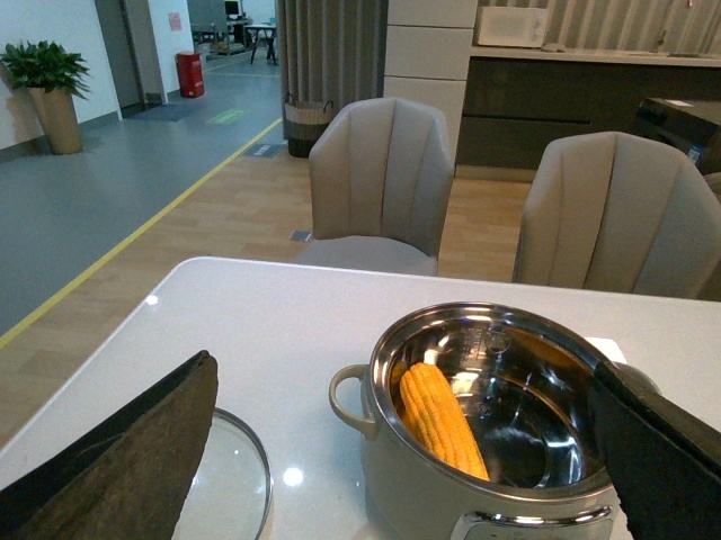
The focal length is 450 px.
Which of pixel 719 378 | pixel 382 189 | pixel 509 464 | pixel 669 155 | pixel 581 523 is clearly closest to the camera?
pixel 581 523

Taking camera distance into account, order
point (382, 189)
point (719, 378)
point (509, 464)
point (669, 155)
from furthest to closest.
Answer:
1. point (382, 189)
2. point (669, 155)
3. point (719, 378)
4. point (509, 464)

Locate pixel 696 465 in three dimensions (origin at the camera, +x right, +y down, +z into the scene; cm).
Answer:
(5.3, 3.0, 7.1)

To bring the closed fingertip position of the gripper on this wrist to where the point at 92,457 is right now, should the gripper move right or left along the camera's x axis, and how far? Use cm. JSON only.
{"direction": "left", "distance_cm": 4.8}

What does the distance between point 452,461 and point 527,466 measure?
11.3 cm

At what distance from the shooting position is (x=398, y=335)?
453 millimetres

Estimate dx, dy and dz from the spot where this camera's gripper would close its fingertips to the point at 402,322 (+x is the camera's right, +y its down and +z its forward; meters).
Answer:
(0.035, 0.026, 0.365)

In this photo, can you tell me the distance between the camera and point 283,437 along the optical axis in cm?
50.7

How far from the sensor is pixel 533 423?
46.0cm

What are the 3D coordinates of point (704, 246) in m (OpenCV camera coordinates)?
(0.756, -0.066, 0.978)

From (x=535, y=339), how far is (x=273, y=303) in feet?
1.412

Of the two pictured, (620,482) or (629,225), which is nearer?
(620,482)

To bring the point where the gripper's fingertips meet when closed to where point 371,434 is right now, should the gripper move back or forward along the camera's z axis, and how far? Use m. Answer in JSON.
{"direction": "forward", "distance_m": 0.287}

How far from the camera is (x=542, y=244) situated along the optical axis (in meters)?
1.069

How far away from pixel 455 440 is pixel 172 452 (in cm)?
33.6

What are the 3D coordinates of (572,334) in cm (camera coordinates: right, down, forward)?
(21.6, 5.9, 45.4)

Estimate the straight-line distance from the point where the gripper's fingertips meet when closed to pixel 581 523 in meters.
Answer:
0.290

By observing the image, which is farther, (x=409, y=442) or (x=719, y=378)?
(x=719, y=378)

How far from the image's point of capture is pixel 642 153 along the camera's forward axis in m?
0.996

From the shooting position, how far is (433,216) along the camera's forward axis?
1.314m

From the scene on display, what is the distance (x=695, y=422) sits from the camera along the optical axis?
3.08 inches

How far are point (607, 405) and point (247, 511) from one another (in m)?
0.421

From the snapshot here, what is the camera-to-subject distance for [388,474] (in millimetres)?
374

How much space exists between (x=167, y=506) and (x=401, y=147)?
1285mm

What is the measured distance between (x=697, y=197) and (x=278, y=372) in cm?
96.6

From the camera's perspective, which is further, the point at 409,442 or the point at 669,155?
the point at 669,155

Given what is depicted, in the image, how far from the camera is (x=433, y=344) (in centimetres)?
48.2
